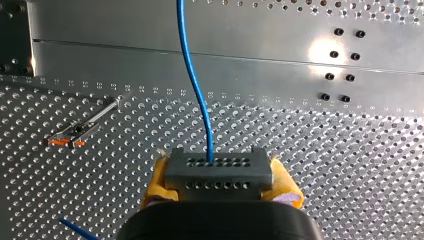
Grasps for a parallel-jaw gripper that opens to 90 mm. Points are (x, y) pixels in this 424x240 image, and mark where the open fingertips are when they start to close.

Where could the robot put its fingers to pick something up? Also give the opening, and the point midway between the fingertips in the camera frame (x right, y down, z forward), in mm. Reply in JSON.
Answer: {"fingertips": [[68, 153], [78, 112]], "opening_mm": 48, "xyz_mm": [-146, 5, 315]}

